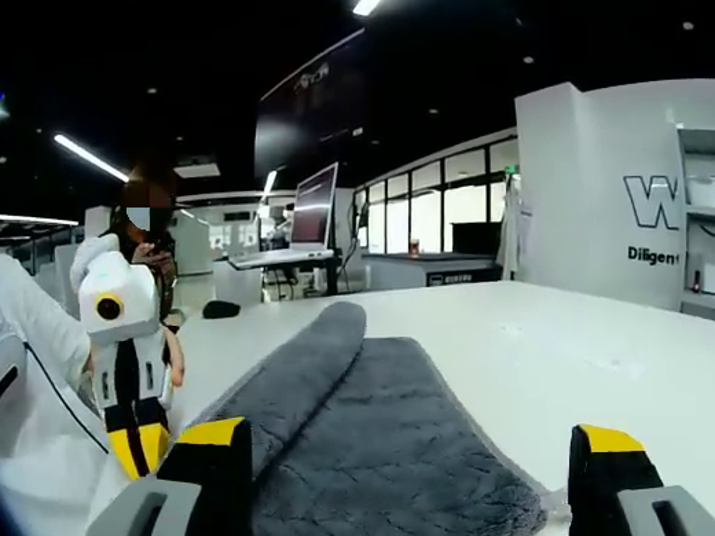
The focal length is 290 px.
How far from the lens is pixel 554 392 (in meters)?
0.242

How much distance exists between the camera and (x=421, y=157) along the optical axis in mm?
4874

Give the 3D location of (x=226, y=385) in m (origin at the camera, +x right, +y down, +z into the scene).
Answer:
(-0.163, 0.134, 0.304)

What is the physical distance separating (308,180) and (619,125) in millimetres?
2684

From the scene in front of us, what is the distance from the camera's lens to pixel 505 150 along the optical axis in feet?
11.079

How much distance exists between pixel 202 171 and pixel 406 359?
17.814 feet

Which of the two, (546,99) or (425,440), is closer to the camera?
(425,440)

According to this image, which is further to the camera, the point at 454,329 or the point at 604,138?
the point at 604,138

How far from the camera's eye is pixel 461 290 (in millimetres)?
925

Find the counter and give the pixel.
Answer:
(663, 378)

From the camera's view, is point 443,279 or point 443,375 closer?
point 443,375

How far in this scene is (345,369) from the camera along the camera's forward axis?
0.307 m

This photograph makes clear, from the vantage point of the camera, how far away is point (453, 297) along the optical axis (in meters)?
0.802

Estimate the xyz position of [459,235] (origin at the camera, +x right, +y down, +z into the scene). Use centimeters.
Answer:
(149.1, -49.5, 408.1)

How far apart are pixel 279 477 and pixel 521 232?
9.243ft

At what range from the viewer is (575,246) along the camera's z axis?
206.0cm

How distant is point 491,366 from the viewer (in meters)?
0.332

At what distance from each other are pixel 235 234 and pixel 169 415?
577.4 centimetres
